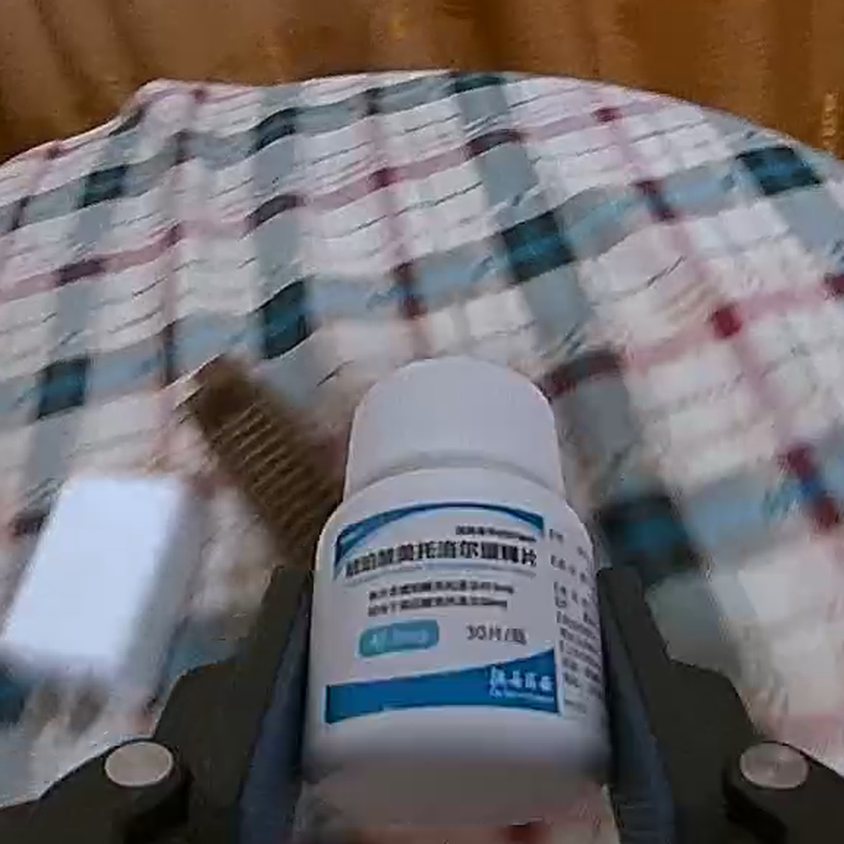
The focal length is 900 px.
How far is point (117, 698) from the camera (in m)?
0.19
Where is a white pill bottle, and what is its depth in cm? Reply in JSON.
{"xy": [453, 605], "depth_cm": 9.2}
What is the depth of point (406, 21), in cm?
49.6
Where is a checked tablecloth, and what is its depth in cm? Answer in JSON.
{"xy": [803, 434], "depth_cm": 19.6}
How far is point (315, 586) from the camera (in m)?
0.11
